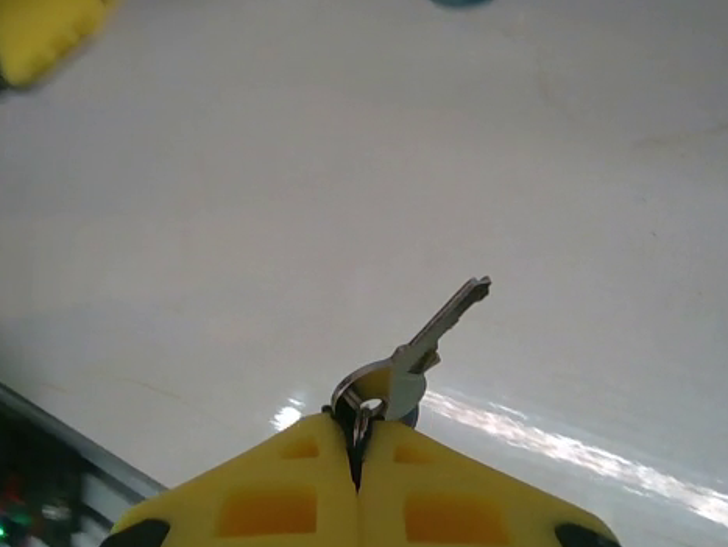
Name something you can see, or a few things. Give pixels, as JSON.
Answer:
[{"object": "small grey key", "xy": [437, 331]}]

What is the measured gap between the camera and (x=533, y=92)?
0.22m

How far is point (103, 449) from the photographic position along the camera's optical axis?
386 millimetres

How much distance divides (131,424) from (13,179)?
0.20 metres

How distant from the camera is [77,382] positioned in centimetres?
39.8

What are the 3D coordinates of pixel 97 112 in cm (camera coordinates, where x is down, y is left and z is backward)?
(-9.8, 16.2, -36.1)

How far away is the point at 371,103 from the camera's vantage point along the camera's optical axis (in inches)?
10.04

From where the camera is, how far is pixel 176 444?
0.35 meters

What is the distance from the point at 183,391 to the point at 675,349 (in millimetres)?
247

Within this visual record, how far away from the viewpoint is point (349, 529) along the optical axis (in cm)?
6.4

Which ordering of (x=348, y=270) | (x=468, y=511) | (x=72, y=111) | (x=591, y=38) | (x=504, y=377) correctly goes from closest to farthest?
(x=468, y=511), (x=591, y=38), (x=504, y=377), (x=348, y=270), (x=72, y=111)

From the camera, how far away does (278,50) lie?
280 mm

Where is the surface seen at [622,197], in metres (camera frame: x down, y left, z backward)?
(-0.026, -0.087, -0.205)

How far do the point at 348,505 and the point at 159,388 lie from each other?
308 mm

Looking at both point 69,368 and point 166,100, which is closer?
point 166,100

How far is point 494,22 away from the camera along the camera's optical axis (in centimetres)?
22.2

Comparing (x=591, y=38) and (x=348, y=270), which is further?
(x=348, y=270)

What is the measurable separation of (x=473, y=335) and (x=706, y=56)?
0.407 ft
